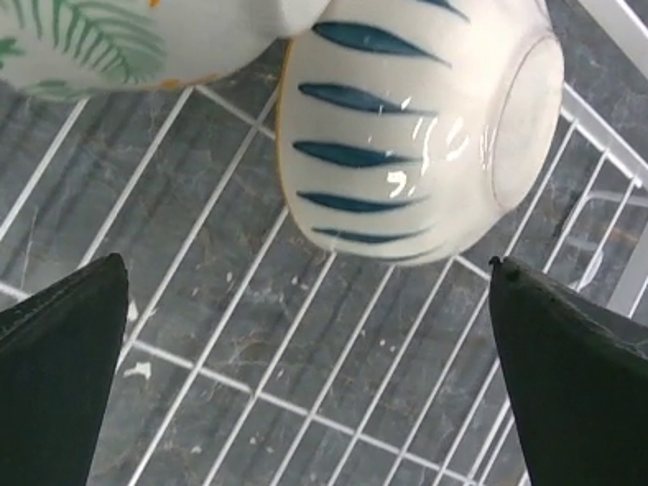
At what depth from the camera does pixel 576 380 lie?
10.3 cm

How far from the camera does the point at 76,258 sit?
242 millimetres

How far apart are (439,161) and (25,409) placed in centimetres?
11.3

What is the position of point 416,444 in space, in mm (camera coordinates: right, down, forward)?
(49, 105, 344)

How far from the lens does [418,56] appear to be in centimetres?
15.9

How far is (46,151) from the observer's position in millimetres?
230

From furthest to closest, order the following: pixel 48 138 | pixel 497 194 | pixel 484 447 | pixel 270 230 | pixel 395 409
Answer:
pixel 484 447 → pixel 395 409 → pixel 270 230 → pixel 48 138 → pixel 497 194

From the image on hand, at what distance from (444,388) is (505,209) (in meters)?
0.174

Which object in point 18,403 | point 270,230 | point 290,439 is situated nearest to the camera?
point 18,403

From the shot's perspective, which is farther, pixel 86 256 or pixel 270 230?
pixel 270 230

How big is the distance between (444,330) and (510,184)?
6.32 inches

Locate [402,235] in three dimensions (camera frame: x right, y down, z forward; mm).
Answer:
(22, -2, 183)

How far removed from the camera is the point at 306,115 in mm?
169

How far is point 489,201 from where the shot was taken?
185mm

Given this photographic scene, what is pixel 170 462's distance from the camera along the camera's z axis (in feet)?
0.908

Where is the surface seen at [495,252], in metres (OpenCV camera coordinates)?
(0.092, 0.005, 0.347)

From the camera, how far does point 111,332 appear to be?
138 mm

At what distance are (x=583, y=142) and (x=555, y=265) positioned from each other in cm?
7.2

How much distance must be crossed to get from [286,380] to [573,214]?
0.192 meters

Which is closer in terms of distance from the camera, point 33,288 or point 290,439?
point 33,288

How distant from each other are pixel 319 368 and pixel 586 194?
0.187 meters

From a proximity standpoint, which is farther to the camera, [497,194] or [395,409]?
[395,409]

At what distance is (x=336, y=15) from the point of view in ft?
0.538
